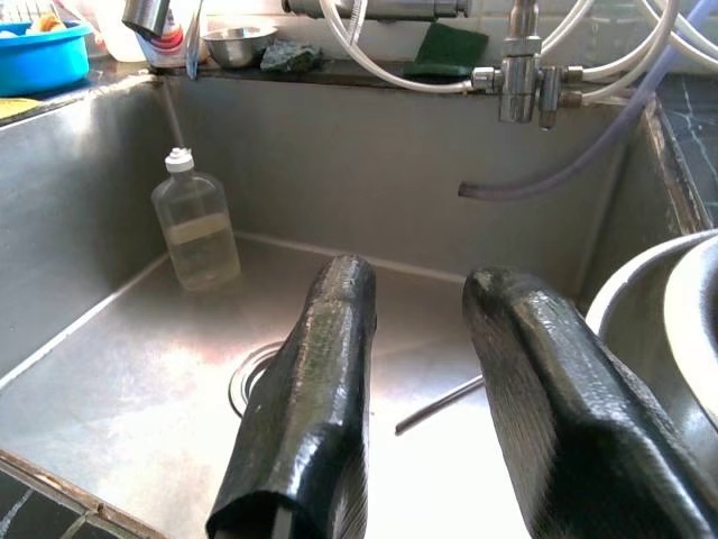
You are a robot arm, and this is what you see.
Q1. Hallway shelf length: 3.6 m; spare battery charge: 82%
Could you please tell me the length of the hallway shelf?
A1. The hallway shelf is 3.6 m long.

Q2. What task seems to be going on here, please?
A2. The gripper seems to be reaching for something in the sink, perhaps the thin metal object.

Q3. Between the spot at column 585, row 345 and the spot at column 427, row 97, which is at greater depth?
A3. The spot at column 427, row 97

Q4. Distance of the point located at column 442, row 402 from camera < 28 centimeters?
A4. No

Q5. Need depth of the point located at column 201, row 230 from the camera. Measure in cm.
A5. 51.0 centimeters

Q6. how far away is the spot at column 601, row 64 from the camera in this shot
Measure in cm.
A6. 38.3 centimeters

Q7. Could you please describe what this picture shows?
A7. Two dark gripper fingers reach into a metal basin holding a clear container and a thin rod-like object, with pale tubes and a metal fitting above it.

